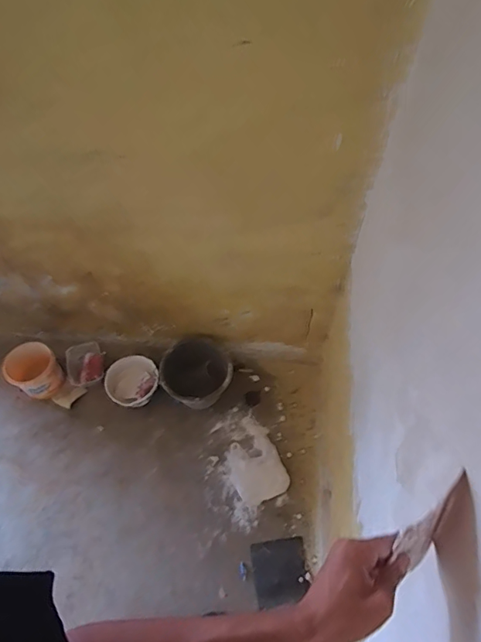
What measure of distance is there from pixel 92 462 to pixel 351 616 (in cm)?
131.3

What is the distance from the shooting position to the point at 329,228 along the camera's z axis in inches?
44.34

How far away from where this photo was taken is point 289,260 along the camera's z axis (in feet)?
4.068

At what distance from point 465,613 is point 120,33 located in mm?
905

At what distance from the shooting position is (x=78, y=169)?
1.125 meters

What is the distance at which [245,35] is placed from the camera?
0.786 metres

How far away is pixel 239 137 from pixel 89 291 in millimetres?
779

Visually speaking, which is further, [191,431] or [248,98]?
[191,431]

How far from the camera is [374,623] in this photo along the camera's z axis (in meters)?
0.388

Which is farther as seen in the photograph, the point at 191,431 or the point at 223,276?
the point at 191,431

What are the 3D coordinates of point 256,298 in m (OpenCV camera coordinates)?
(0.051, -0.072, 1.416)

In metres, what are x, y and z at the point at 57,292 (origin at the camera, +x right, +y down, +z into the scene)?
(-0.615, -0.094, 1.515)

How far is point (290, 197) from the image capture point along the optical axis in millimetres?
1072

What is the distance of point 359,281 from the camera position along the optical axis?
3.940 ft

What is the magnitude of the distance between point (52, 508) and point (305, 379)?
37.75 inches

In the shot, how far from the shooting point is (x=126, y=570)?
1350 mm

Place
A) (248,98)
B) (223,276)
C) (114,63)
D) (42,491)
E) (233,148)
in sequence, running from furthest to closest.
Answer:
(42,491) → (223,276) → (233,148) → (248,98) → (114,63)

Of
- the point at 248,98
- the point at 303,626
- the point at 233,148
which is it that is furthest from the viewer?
the point at 233,148

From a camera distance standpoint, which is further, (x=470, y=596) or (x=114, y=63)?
(x=114, y=63)

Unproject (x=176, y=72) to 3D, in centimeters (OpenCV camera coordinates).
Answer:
(-11.6, -45.2, 82.2)

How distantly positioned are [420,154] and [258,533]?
1.155 m

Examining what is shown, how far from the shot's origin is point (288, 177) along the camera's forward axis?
1.036m

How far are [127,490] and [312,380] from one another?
0.742 meters
